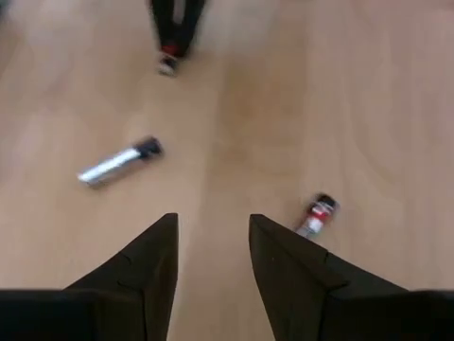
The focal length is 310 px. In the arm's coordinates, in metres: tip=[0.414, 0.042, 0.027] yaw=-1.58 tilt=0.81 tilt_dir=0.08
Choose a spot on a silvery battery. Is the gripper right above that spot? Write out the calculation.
Silvery battery: at (118, 162)
Going straight down, the gripper lands at: (221, 247)
Gap right in the picture ≈ -0.051 m
Gap up in the picture ≈ 0.045 m
Picture right, in the arm's axes = (cos(yaw), sin(yaw)) = (cos(-1.58), sin(-1.58)) = (-0.009, -1.000)
Picture up, in the arm's axes = (-sin(yaw), cos(yaw)) = (1.000, -0.009)
Move = gap right × picture right + gap up × picture up = -0.051 × (-0.009, -1.000) + 0.045 × (1.000, -0.009) = (0.045, 0.051) m
Target = tip + move = (0.414, 0.042) + (0.045, 0.051) = (0.459, 0.093) m
Distance to move = √(0.045² + 0.051²) = 0.068 m
Lined up (within 0.02 m)? 0.068 ≥ 0.02, so no
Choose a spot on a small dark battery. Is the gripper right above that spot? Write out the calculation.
Small dark battery: at (316, 213)
Going straight down, the gripper lands at: (221, 247)
Gap right in the picture ≈ 0.043 m
Gap up in the picture ≈ 0.014 m
Picture right, in the arm's axes = (cos(yaw), sin(yaw)) = (cos(-1.58), sin(-1.58)) = (-0.009, -1.000)
Picture up, in the arm's axes = (-sin(yaw), cos(yaw)) = (1.000, -0.009)
Move = gap right × picture right + gap up × picture up = 0.043 × (-0.009, -1.000) + 0.014 × (1.000, -0.009) = (0.014, -0.043) m
Target = tip + move = (0.414, 0.042) + (0.014, -0.043) = (0.428, -0.001) m
Distance to move = √(0.014² + (-0.043)²) = 0.045 m
Lined up (within 0.02 m)? 0.045 ≥ 0.02, so no
